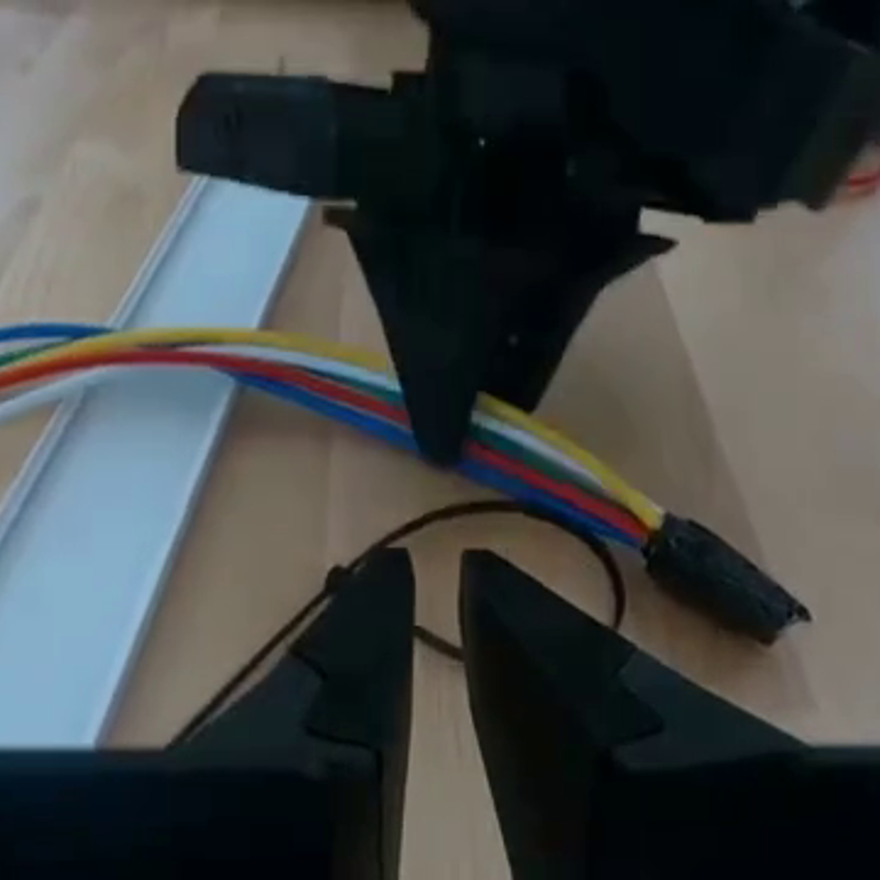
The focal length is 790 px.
Tell me the width of the dark plug in the real world.
1.8 centimeters
What's the camera's distance to the dark plug?
21.1 centimeters
